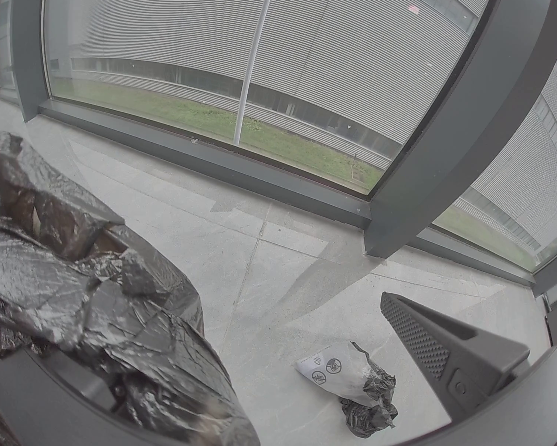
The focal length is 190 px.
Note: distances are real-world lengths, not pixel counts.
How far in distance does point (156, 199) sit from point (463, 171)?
595mm

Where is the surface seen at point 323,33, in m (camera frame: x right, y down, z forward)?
(0.081, -0.347, 0.247)

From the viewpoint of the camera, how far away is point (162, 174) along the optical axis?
429mm

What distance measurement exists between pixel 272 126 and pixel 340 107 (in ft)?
0.531

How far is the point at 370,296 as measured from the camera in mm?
382

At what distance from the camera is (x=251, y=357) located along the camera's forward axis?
0.272m

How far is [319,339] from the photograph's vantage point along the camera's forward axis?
0.311 meters

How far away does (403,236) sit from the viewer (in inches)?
14.45

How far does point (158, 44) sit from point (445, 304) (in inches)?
39.44

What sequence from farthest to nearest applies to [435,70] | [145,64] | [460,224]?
1. [460,224]
2. [145,64]
3. [435,70]

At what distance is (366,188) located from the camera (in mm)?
482

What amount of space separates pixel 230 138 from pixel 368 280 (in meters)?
0.482

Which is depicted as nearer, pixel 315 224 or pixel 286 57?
pixel 286 57

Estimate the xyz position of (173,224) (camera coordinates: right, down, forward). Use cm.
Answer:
(-21.4, 0.7, 36.4)

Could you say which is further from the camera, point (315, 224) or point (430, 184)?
point (315, 224)

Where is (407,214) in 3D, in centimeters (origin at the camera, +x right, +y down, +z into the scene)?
(25.4, -1.1, 33.4)

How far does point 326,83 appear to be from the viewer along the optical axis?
320mm

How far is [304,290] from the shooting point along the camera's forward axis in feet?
1.176

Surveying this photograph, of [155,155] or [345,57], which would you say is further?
[155,155]

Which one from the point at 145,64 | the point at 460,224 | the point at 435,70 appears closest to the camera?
the point at 435,70

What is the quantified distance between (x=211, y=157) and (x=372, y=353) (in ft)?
1.815

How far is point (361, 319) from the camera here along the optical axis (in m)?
0.348

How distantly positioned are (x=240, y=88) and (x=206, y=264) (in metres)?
0.376
